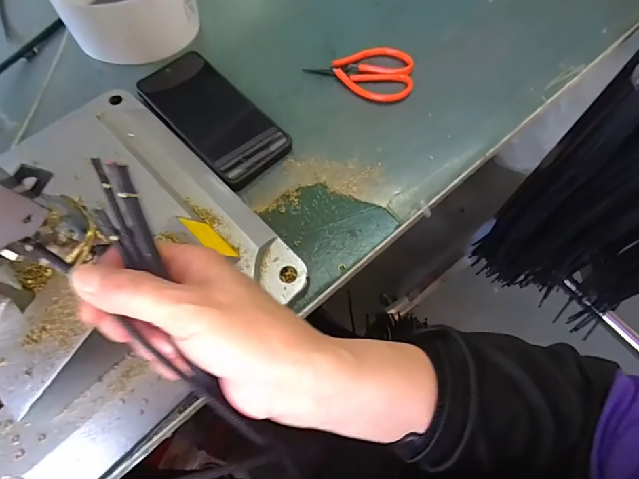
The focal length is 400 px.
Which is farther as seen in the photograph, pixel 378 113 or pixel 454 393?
pixel 378 113

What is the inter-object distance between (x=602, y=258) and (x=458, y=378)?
72.9 cm

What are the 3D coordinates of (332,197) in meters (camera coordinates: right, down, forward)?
(0.012, -0.040, 0.372)

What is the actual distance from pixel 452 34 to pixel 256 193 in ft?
0.973

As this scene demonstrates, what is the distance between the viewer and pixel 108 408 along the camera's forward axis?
27.4 centimetres

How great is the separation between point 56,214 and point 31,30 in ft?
1.360

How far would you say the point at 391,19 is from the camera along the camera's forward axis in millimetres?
466

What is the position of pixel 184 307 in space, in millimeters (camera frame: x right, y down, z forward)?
(-57, 29, 169)

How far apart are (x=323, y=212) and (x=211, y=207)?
0.327 ft

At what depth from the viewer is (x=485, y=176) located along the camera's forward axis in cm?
122.5

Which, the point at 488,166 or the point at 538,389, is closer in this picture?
the point at 538,389

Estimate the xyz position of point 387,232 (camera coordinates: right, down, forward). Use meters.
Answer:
(0.061, -0.006, 0.356)

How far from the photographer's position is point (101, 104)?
0.401 meters

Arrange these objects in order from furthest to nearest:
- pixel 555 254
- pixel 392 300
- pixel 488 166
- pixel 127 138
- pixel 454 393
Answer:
1. pixel 488 166
2. pixel 392 300
3. pixel 555 254
4. pixel 127 138
5. pixel 454 393

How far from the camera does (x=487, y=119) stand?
402mm

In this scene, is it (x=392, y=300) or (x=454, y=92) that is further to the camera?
(x=392, y=300)

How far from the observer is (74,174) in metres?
0.328

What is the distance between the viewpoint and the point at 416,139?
15.66 inches

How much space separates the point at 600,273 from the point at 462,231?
434mm

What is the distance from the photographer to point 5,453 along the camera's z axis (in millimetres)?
263

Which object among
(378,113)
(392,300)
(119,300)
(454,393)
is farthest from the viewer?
(392,300)

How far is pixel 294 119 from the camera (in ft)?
1.334
